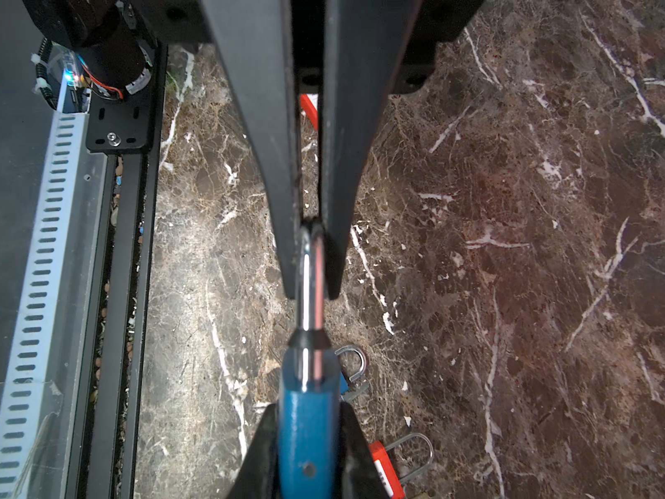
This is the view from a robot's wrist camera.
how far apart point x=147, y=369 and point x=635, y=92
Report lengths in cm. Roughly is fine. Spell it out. Sixty-five centimetres
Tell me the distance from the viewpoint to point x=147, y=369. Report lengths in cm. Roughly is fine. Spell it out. Twenty-six centimetres
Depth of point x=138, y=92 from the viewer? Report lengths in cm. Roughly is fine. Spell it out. Thirty-two centimetres
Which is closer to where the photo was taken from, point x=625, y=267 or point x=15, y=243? Point x=15, y=243
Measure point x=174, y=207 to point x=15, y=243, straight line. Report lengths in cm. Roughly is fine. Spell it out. Seventeen centimetres
